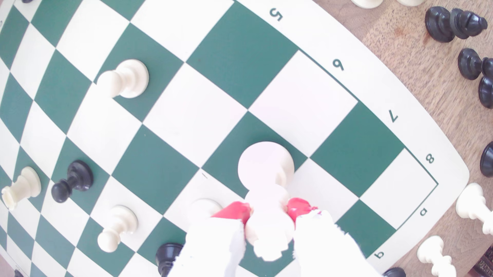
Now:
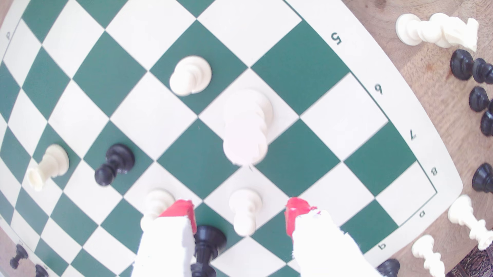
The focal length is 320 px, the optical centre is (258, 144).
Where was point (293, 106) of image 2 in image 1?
[238, 98]
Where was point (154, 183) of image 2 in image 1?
[114, 199]
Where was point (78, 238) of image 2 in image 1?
[62, 261]
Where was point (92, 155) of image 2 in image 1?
[57, 175]
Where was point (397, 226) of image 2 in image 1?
[395, 229]
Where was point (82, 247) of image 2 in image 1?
[66, 270]
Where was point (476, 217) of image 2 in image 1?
[490, 208]
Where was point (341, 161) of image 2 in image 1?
[308, 157]
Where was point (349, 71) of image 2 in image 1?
[298, 49]
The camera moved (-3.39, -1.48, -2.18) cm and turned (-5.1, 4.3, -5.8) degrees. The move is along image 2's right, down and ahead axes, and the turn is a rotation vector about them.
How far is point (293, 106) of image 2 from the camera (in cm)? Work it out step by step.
Match in image 1: (238, 98)
Lens distortion: small
Without the rotation = (238, 98) rotated by (5.1, -4.3, 5.8) degrees = (220, 65)
Shift in x = 220 - 293 = -73 px
Pixels from centre = 220 - 258 = -38 px
Depth = (focal length * move right - pixels from centre * move ahead) / shift = (320 * (-3.39) - (-38) * (-2.18)) / (-73) = (-1084.8 - 82.84) / (-73) = -1167.64 / (-73) = 16.0 cm
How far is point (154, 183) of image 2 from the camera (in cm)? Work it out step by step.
Match in image 1: (114, 199)
Lens distortion: too large to triangulate
Depth by eye: about 17.6 cm
